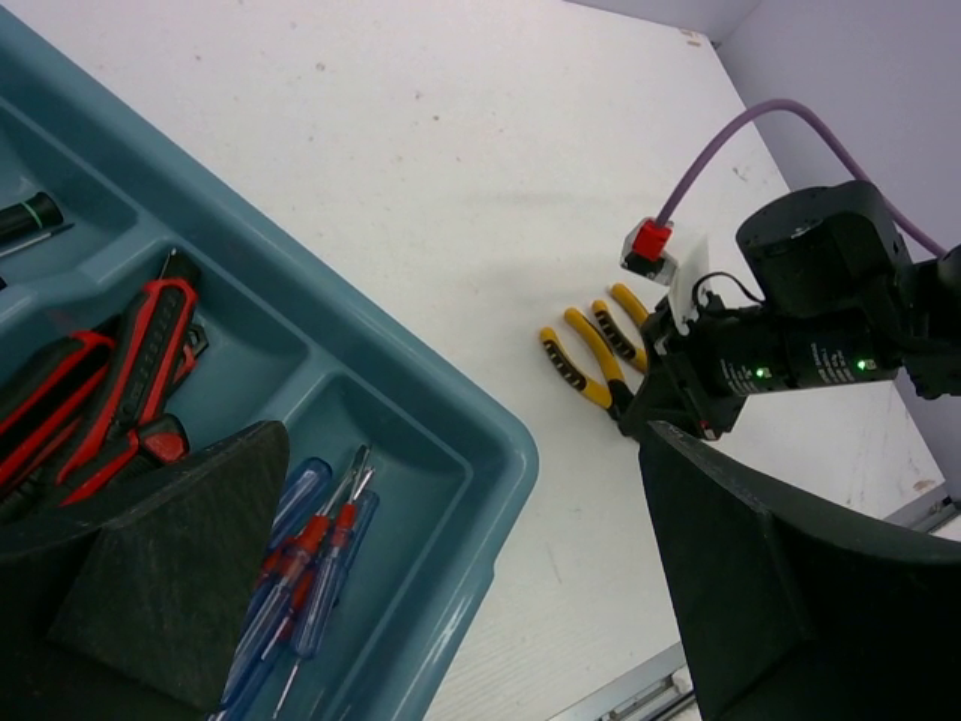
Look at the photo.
> To move the view from the pliers near (611, 394) over to the screwdriver near (332, 567), should the camera pan right or left?
Left
> Sweeping a vertical line from the image's left edge toward its right, would it reach the screwdriver near (332, 567) before the pliers near (611, 394)?
Yes
> If you swept your eyes up from the bottom edge of the picture, which of the pliers near (611, 394) or the screwdriver near (332, 567) would you come to first?
The screwdriver
